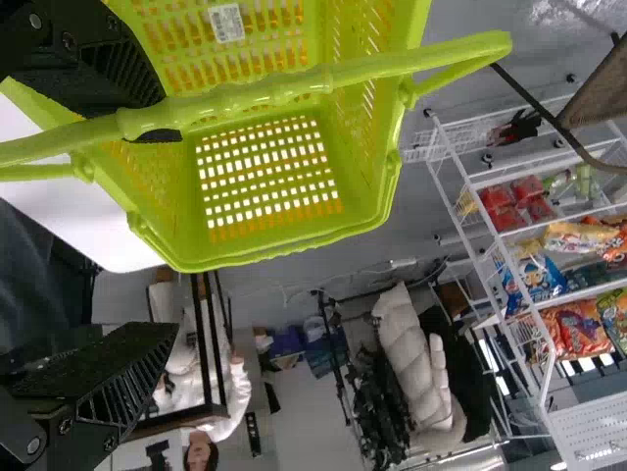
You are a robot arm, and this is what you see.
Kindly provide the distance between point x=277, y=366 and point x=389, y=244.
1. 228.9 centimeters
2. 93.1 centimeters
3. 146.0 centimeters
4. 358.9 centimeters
1. 228.9 centimeters

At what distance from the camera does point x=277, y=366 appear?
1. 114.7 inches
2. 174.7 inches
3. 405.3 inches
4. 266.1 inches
2. 174.7 inches

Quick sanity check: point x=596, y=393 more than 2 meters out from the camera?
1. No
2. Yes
2. Yes

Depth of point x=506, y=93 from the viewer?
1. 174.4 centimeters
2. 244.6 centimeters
1. 174.4 centimeters

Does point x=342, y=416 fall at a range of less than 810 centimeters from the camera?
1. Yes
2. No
1. Yes

